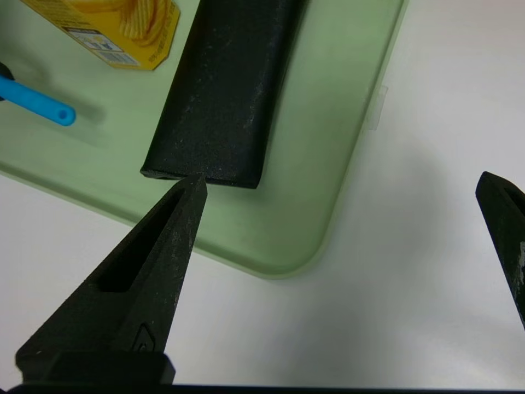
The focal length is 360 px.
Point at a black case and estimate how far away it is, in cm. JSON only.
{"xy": [210, 137], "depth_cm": 20.9}
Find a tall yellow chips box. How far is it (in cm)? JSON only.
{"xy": [123, 29], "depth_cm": 22.9}
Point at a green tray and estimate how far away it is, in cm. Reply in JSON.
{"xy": [264, 227], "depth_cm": 22.9}
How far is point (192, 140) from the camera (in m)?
0.209
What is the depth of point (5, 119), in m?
0.294
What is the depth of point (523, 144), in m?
0.207
